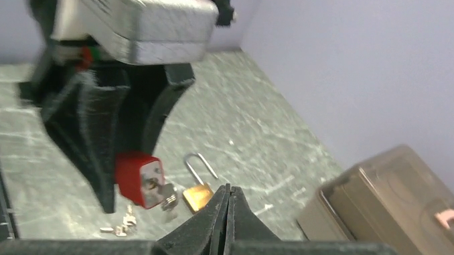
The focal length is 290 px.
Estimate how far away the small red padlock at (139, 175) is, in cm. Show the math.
Physical size ≈ 3.5 cm
Endpoints: (139, 152), (139, 205)
Size in pixels = 205 - 152 = 53 px
Distance from the camera = focal length * physical size / size in pixels = 290 * 3.5 / 53 = 19.2 cm
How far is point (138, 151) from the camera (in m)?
0.20
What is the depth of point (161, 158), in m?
0.60
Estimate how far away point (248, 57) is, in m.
0.95
